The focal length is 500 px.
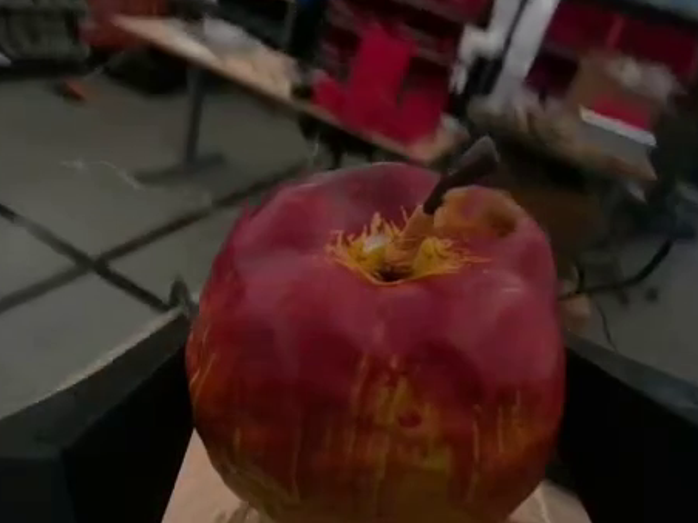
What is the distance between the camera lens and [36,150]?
8.932 ft

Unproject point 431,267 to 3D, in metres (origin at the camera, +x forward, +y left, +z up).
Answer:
(0.094, -0.015, -0.001)

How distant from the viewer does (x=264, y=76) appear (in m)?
2.457

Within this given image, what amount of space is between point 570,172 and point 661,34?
7.401 feet

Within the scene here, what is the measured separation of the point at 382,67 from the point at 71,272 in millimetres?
1562

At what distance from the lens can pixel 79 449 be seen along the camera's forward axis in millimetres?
59

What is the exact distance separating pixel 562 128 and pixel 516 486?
2480mm

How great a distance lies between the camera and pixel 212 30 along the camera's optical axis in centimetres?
285.6

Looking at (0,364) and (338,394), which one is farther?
(0,364)

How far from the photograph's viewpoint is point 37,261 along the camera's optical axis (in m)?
2.025

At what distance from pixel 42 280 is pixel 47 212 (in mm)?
512

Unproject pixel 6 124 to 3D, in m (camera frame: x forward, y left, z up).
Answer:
(2.864, 2.037, 0.818)

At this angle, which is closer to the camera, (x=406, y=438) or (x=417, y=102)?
(x=406, y=438)

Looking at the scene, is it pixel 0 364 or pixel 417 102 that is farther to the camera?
pixel 417 102

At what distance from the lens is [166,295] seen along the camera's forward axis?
2102 mm

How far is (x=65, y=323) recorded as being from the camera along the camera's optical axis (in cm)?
181.0

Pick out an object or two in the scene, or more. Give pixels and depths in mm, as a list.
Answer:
- red apple [377,346]: 81 mm

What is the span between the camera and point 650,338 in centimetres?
271.8
